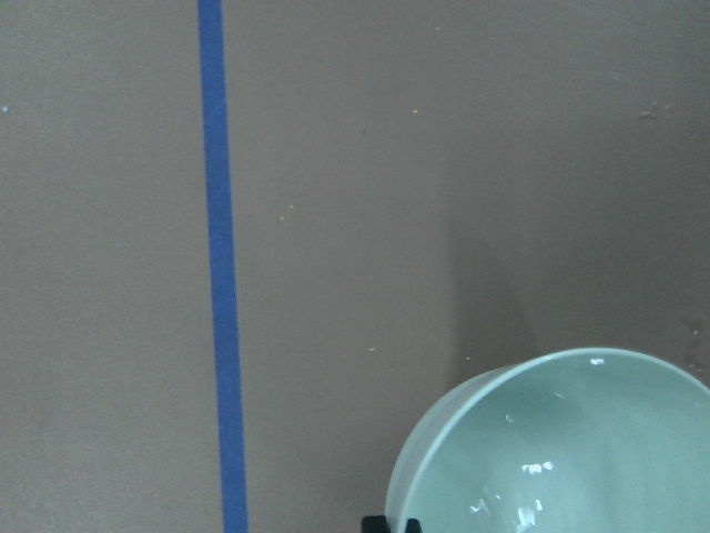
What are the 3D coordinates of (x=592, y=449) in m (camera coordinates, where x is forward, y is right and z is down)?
(0.197, 0.091, 0.069)

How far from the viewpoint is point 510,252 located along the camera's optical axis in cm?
21.9

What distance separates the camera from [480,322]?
0.716 ft

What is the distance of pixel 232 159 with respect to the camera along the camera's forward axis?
0.711ft

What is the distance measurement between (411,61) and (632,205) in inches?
4.47

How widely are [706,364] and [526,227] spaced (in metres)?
0.098

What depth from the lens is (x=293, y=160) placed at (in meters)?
0.217

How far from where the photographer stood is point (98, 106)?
0.706ft

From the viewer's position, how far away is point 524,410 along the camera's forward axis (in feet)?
0.659

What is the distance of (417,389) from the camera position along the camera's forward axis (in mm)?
218

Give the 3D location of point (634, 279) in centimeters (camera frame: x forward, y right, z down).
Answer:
(22.0, 11.9, 0.4)

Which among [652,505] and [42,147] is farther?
[42,147]

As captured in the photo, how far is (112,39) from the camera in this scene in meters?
0.216

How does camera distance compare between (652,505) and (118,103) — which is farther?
(118,103)

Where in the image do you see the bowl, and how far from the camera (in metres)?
[577,439], 0.199 metres

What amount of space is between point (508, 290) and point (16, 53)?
23.0cm

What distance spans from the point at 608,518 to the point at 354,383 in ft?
0.362
